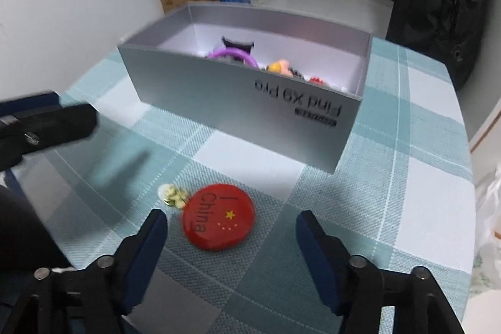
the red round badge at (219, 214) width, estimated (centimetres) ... 4
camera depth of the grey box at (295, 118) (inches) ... 5
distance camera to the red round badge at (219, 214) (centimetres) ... 13
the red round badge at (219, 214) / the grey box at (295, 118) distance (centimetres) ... 7
